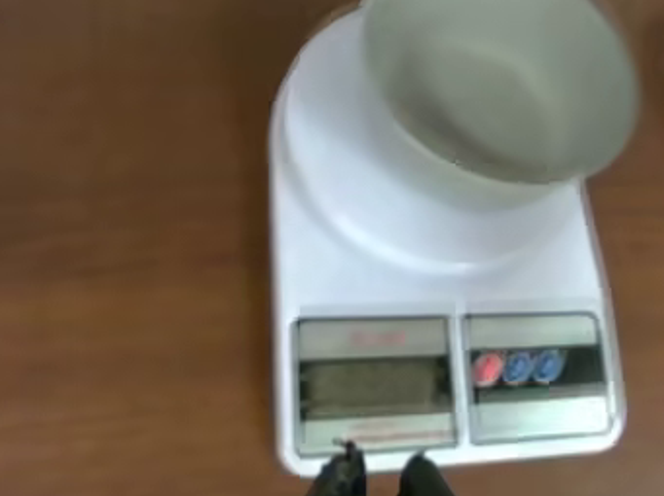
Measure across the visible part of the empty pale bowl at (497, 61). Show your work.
Physical size ≈ 12.0 cm
Edges: (362, 1), (634, 128)
Size in pixels = √((634 − 362)² + (128 − 1)²) = 300 px
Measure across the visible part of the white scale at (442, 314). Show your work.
Physical size ≈ 15.5 cm
Edges: (272, 249), (592, 222)
Size in pixels = √((592 − 272)² + (249 − 222)²) = 321 px
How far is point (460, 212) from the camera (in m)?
0.275
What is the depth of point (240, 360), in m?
0.270
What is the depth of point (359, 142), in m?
0.279
